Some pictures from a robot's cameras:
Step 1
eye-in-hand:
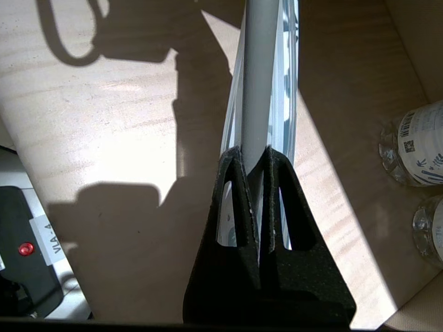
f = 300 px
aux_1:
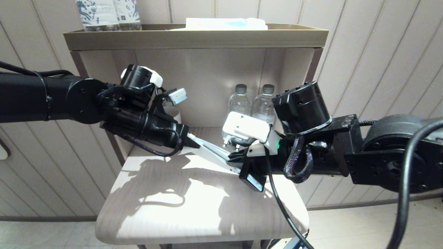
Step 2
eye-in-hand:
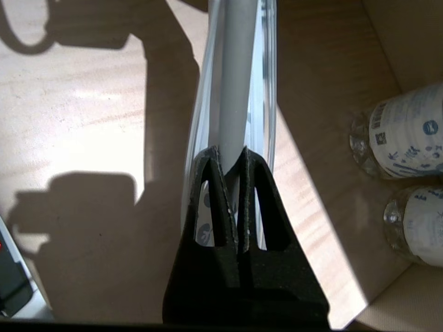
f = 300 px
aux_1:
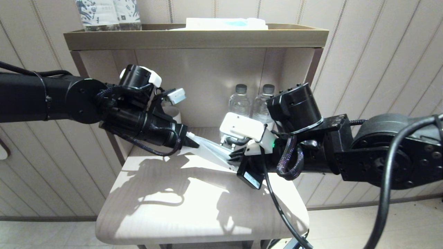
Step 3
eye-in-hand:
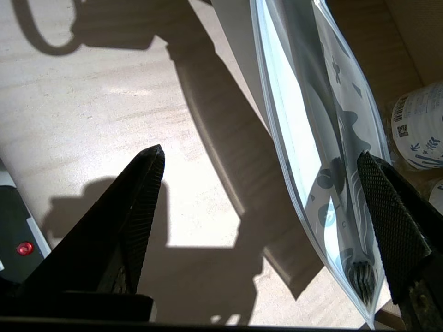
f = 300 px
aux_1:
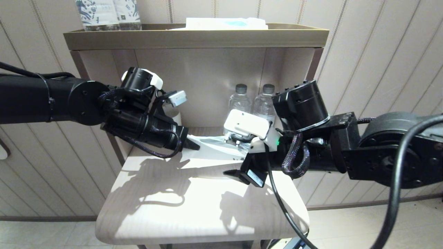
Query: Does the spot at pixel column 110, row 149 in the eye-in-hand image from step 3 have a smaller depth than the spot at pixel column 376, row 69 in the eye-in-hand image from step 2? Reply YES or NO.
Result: YES.
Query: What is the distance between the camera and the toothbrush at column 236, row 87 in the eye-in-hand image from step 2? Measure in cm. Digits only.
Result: 10.4
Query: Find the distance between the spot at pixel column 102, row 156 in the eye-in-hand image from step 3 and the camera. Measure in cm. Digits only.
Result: 19.6
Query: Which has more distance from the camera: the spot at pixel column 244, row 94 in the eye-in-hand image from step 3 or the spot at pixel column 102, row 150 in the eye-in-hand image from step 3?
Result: spot at pixel column 244, row 94 in the eye-in-hand image from step 3
